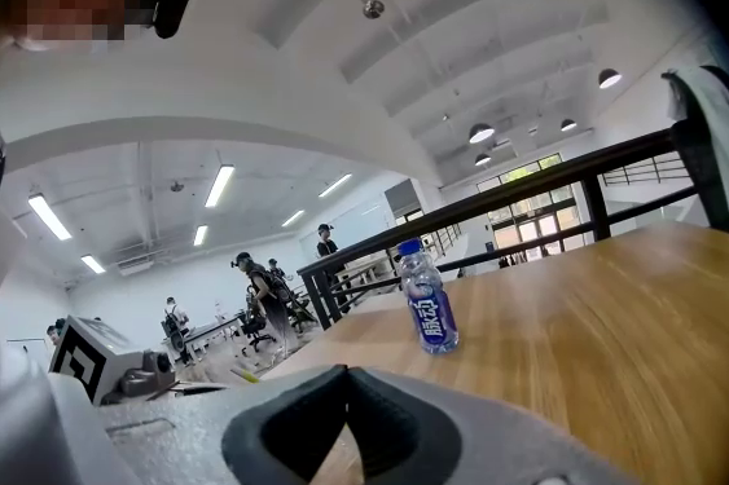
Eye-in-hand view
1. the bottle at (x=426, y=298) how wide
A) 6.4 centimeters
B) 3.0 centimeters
A
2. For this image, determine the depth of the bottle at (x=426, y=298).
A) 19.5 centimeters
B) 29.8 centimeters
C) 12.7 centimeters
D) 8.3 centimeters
B
